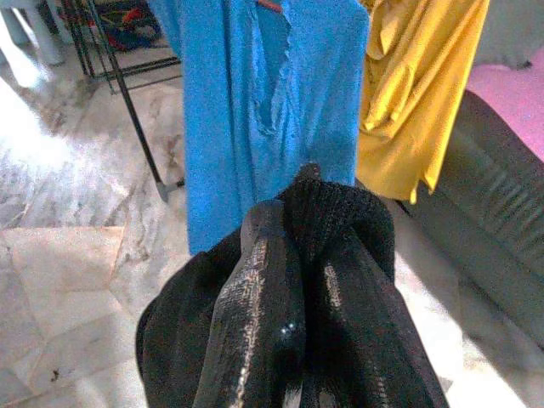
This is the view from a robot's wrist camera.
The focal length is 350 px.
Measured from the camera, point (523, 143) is 642 millimeters away.
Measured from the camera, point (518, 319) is 799 millimeters away.
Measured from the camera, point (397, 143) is 783 millimeters away.
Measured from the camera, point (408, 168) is 798 millimeters away.
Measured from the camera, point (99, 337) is 797 millimeters away.
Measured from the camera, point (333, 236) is 73 millimeters away.
